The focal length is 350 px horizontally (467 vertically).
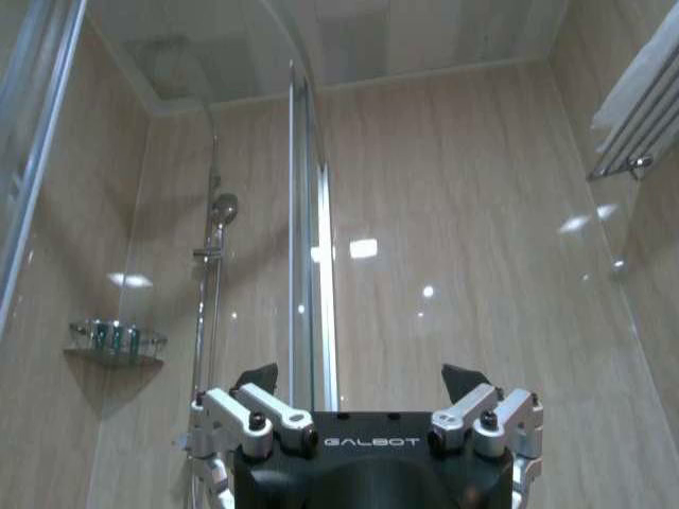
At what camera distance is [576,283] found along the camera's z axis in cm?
129.4

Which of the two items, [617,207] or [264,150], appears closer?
[617,207]

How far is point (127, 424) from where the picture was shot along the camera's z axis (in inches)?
49.83

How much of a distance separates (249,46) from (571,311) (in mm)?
1536

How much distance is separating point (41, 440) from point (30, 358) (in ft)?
0.631

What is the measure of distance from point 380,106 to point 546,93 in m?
0.769

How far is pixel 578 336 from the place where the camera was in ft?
4.043

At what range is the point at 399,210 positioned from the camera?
147.9 cm

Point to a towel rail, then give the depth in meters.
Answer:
[637,106], 0.963 meters

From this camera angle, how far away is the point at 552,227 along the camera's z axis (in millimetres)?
1378

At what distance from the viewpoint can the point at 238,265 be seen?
1454 mm

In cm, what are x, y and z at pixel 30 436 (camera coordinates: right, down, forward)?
(-92.2, 39.0, 102.6)

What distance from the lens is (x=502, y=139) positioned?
1542mm

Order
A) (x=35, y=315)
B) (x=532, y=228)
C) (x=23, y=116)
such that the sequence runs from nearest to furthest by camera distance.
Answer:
(x=23, y=116) → (x=35, y=315) → (x=532, y=228)

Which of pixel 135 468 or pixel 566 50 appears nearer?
pixel 135 468

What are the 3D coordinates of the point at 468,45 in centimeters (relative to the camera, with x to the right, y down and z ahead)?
(60.7, -77.8, 166.0)

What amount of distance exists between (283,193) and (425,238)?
61.9 centimetres

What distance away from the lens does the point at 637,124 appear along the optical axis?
1029 millimetres
